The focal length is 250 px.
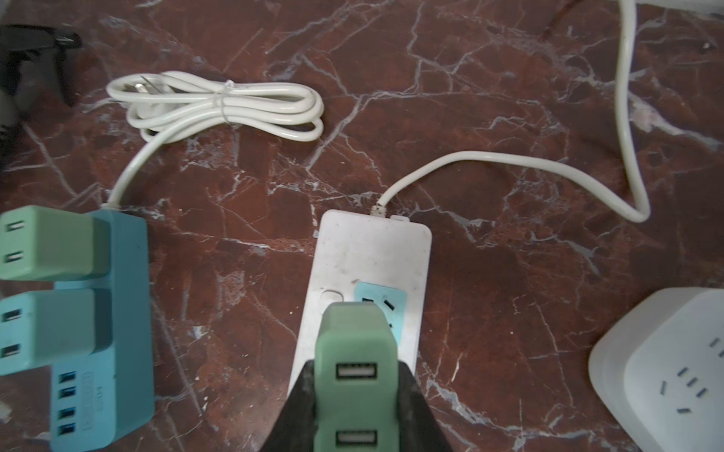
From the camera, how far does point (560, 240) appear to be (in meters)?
0.194

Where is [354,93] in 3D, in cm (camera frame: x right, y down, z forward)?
(0.2, -11.5, 23.4)

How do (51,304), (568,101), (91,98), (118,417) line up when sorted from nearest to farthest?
1. (51,304)
2. (118,417)
3. (568,101)
4. (91,98)

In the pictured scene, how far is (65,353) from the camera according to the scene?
0.507 ft

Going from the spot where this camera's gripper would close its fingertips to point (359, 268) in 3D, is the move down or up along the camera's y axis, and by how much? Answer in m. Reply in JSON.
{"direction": "up", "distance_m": 0.024}

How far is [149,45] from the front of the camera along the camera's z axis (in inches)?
10.62

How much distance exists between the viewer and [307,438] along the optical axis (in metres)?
0.065

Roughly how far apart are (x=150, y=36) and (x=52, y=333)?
0.281m

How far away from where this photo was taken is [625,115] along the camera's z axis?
0.649 ft

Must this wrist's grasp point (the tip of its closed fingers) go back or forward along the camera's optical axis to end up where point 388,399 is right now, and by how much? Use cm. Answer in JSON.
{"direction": "back", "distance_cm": 1.7}

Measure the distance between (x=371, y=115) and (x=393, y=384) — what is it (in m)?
0.205

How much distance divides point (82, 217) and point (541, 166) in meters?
0.338

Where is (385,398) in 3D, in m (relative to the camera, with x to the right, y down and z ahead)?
(0.010, 0.048, 0.077)

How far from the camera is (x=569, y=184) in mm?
201

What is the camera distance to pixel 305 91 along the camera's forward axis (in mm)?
212

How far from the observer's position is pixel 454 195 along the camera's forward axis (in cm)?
20.8

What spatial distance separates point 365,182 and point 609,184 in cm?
18.9

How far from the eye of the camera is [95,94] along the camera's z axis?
0.265 meters

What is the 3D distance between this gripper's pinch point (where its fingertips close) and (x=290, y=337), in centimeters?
12.0

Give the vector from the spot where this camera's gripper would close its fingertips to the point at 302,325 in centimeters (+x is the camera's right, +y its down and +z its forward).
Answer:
(-3.2, 1.1, 7.8)

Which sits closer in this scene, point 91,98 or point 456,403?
point 456,403

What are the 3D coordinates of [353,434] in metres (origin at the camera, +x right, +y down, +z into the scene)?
(0.000, 0.058, 0.076)

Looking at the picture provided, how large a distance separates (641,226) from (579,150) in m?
0.068

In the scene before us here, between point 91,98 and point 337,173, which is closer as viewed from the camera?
point 337,173

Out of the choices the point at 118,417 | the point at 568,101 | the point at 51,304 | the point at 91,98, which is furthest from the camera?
the point at 91,98

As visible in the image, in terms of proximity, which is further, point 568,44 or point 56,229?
point 568,44

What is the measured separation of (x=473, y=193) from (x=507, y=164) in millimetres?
36
